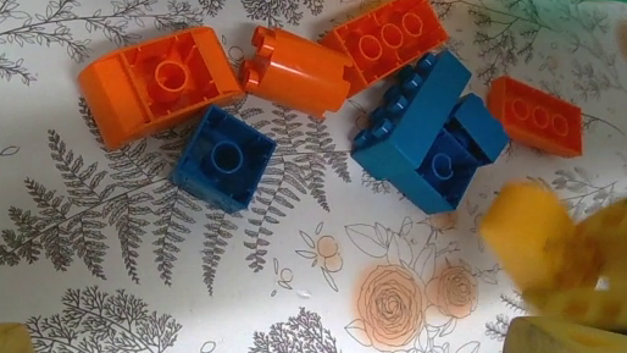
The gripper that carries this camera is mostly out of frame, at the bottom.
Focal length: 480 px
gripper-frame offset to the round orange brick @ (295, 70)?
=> Right: 0.013 meters, up: 0.022 meters and forward: 0.128 meters.
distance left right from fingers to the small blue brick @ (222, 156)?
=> Left: 0.017 meters.
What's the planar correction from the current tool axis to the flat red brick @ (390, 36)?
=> Right: 0.063 meters and up: 0.027 meters.
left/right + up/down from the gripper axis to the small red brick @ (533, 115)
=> Right: 0.157 meters and down: 0.021 meters.
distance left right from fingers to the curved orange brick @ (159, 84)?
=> Left: 0.042 meters.
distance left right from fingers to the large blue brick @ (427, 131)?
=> Right: 0.074 meters.
